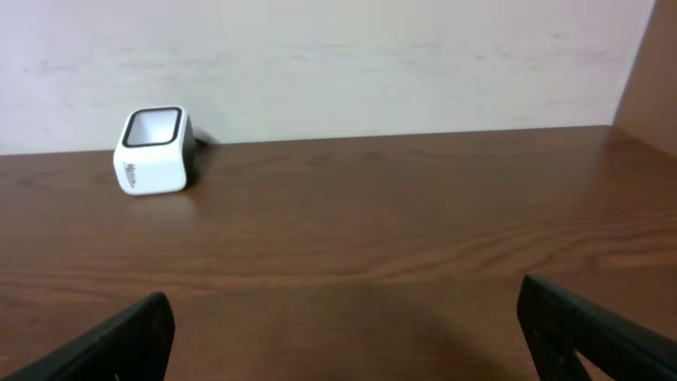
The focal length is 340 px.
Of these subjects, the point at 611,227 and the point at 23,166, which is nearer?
the point at 611,227

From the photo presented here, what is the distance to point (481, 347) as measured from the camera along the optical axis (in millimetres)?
259

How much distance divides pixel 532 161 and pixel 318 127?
34.4 centimetres

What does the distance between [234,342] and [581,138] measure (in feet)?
2.051

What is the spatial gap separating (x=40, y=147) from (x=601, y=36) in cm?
96.4

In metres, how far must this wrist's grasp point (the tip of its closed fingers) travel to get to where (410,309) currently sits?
0.219

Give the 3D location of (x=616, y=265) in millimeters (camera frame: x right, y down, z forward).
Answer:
(270, 73, 327)

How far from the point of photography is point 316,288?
31.8 centimetres

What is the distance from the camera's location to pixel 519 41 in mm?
542

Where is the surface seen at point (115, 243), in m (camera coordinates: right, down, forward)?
(-0.249, 0.062, 0.386)

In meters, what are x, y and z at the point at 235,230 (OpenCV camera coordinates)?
(-0.116, 0.048, 0.398)

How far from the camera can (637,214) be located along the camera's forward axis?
395 millimetres

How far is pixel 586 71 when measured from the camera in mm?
570

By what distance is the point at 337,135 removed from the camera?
0.612 meters

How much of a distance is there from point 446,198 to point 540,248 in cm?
12.1

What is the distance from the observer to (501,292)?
304 millimetres

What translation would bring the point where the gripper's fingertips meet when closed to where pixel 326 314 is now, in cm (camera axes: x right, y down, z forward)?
(-0.8, 7.2, 19.7)

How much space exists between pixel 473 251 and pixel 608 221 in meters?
0.174

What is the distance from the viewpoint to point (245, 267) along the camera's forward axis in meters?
0.345

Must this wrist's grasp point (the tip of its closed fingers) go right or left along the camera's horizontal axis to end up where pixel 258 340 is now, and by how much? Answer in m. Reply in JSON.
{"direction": "left", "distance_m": 0.061}

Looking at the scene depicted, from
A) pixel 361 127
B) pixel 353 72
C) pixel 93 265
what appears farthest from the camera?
pixel 361 127

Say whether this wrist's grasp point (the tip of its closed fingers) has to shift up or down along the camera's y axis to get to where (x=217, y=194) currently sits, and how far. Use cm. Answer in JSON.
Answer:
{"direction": "up", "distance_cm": 2.8}

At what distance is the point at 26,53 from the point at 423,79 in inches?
24.49

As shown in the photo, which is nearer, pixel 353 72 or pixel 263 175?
pixel 263 175

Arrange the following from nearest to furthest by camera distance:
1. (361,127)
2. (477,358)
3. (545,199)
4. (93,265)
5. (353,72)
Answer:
(477,358)
(93,265)
(545,199)
(353,72)
(361,127)

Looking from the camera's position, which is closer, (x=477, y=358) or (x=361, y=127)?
(x=477, y=358)

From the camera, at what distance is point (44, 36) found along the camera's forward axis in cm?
51.2
